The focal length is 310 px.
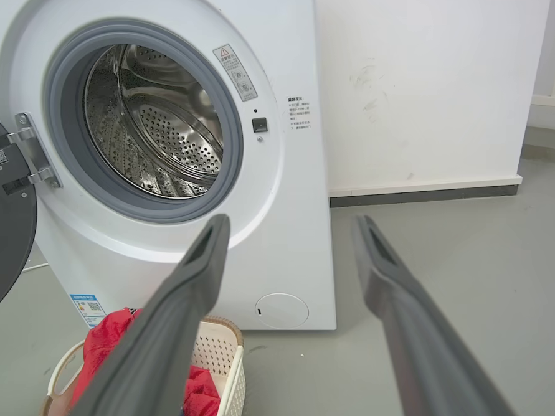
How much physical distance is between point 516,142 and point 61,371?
1.340 m

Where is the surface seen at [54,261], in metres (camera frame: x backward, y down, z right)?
(-0.669, 0.117, -0.484)

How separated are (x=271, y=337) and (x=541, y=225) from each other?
881 millimetres

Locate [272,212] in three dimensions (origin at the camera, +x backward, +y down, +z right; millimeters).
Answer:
(-535, 8, -9)

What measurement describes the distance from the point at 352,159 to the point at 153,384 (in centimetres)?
108.8

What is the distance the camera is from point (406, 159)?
41.75 inches

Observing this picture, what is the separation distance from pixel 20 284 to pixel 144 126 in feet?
2.357

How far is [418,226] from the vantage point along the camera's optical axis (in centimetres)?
100.5

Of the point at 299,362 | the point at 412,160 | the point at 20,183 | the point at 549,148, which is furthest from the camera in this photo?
the point at 549,148

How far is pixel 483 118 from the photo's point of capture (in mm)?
961

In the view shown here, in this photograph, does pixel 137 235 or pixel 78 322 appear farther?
pixel 78 322

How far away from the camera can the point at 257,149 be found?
19.73 inches

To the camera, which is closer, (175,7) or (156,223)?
(175,7)

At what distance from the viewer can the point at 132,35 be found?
438 mm

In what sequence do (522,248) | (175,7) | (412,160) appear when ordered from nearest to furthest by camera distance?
(175,7) → (522,248) → (412,160)

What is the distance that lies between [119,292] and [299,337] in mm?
417

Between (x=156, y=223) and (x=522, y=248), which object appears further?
(x=522, y=248)

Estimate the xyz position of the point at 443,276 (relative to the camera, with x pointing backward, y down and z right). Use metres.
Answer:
(-0.796, 0.179, 0.434)

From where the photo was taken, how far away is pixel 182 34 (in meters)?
0.434

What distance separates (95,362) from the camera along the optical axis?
52.6 centimetres

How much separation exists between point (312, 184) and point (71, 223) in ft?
1.593

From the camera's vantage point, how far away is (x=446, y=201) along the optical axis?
1.110 metres

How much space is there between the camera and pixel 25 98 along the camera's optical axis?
515mm
